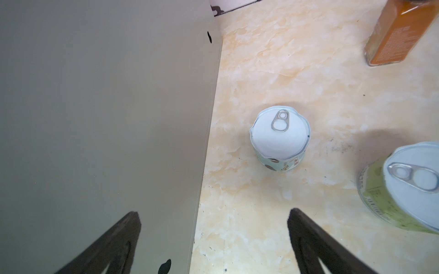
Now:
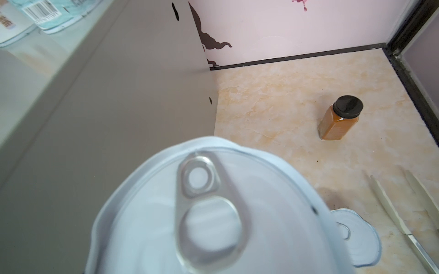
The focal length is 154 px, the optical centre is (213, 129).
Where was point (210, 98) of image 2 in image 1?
[209, 36]
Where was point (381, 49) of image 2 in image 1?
out of view
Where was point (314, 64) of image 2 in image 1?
out of view
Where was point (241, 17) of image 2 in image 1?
out of view
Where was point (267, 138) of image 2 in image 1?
[287, 77]
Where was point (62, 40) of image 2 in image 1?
out of view
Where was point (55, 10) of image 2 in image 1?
out of view
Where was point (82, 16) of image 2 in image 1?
out of view
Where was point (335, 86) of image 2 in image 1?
out of view
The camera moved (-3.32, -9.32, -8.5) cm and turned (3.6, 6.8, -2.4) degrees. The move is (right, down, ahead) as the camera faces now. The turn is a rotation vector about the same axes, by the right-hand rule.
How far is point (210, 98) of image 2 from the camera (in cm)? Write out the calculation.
Same point in image 1: (209, 36)
Lens distortion: small, but non-square pixels can throw off triangulation
Depth by eye: about 43.5 cm
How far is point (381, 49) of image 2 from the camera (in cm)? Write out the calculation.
Same point in image 1: out of view, so can't triangulate
Depth by eye: about 44.4 cm
